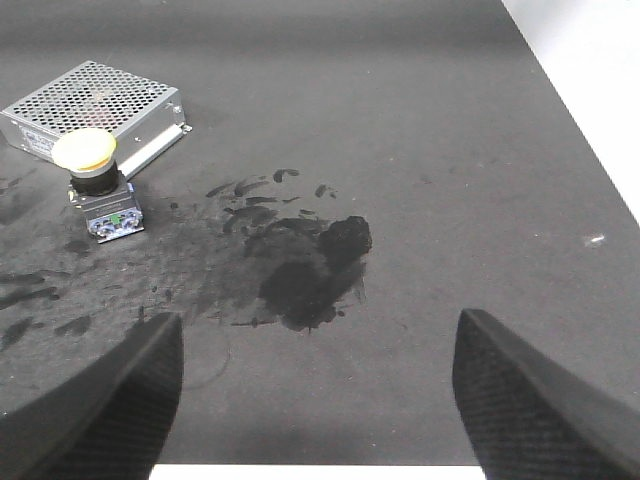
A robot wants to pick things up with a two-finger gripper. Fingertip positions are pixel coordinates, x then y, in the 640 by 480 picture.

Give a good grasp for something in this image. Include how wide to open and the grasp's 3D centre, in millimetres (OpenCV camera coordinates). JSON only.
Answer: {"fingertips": [[68, 219], [121, 145]], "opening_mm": 78, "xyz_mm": [-152, -31, 341]}

